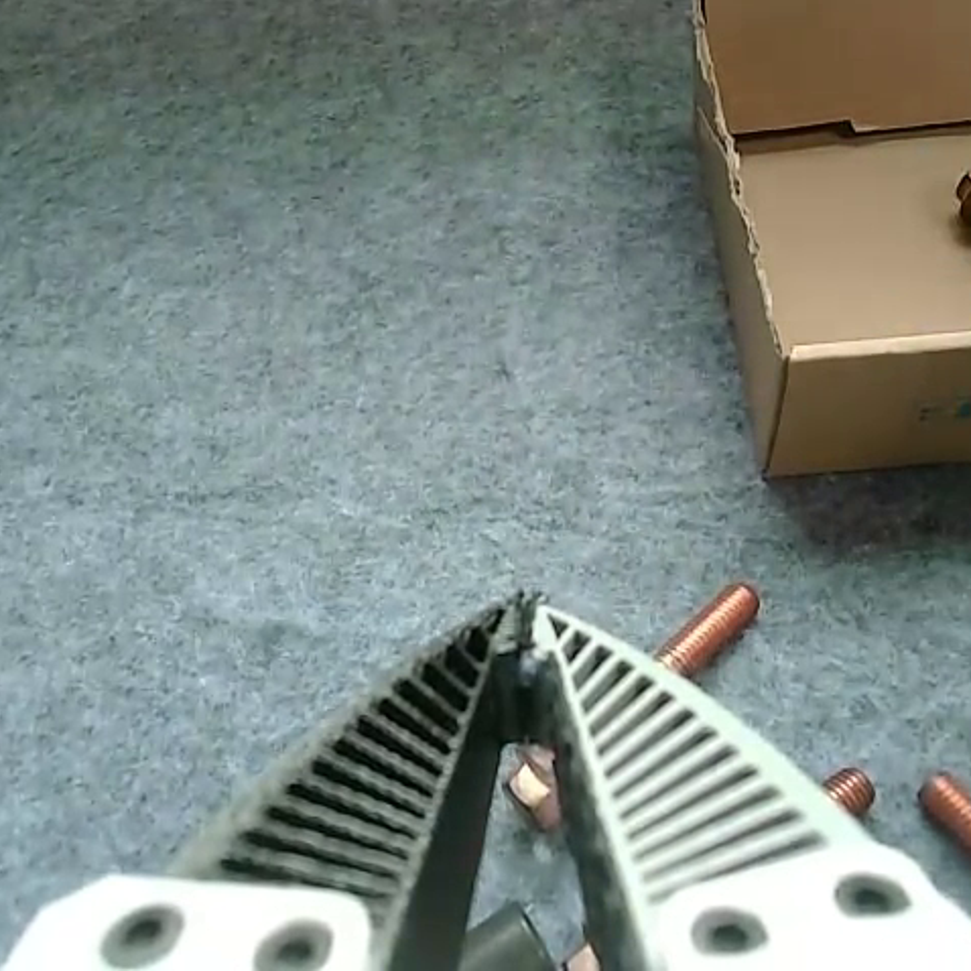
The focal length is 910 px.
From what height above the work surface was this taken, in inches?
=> It's 8.4 inches up.
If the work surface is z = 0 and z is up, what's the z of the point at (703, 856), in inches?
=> It's 4.8 inches up.
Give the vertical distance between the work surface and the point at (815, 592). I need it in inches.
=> It's 0.0 inches up.
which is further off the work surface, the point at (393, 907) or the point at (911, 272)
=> It's the point at (393, 907).
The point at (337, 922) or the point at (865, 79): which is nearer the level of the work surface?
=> It's the point at (865, 79).
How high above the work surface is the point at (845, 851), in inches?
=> It's 4.9 inches up.
